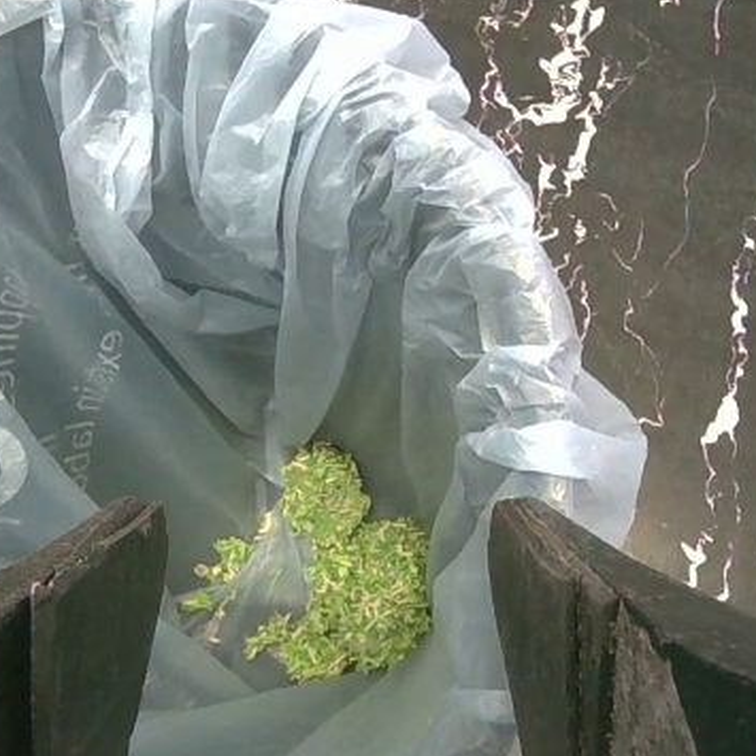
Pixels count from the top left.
What's the remaining forward stroke to the pale blue bag liner, in meters? Digits only. -> 0.10
What direction, left or right, puts the gripper in line with the pale blue bag liner? -> left
